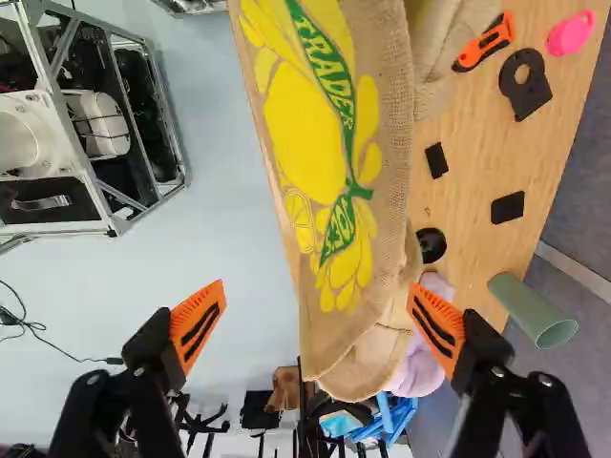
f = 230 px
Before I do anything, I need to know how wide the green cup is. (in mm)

Looks like 78 millimetres.

